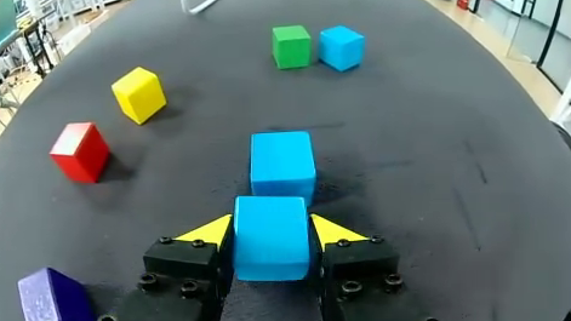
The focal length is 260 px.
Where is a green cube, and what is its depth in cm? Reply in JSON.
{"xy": [292, 38], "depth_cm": 21.7}
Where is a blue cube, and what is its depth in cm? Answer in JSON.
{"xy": [270, 224], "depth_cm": 9.5}
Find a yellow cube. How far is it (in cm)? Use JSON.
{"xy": [140, 92], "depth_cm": 17.1}
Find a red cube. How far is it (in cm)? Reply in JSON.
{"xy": [80, 152], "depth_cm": 12.7}
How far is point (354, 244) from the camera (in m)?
0.07
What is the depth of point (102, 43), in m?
0.32
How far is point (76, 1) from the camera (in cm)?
328.1
